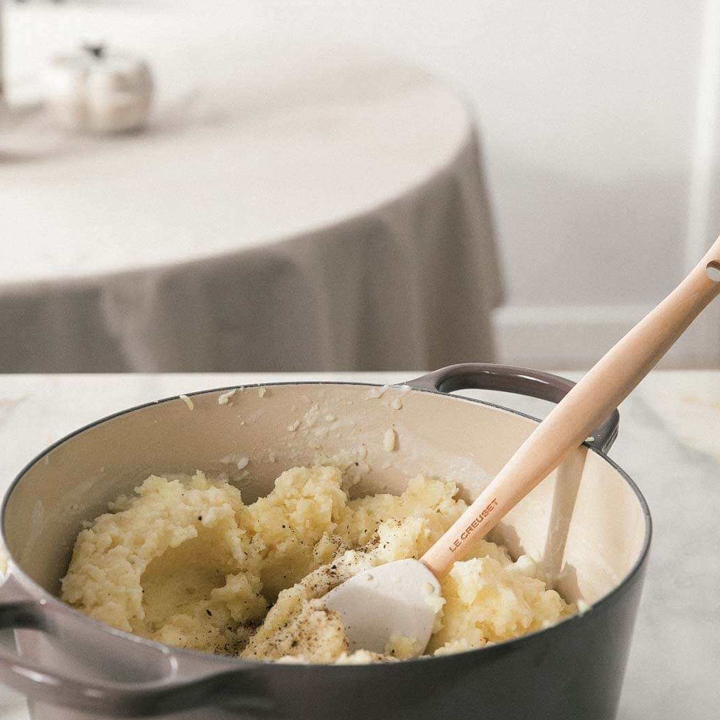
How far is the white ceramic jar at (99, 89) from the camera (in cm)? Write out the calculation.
Endpoints: (44, 88), (154, 88)
Physical size ≈ 16.2 cm
Apparent size = 154 − 44 = 110 px
Focal length ≈ 1210 px
Depth = focal length × physical size ÷ apparent size = 1210 × 16.2 ÷ 110 = 178.2 cm
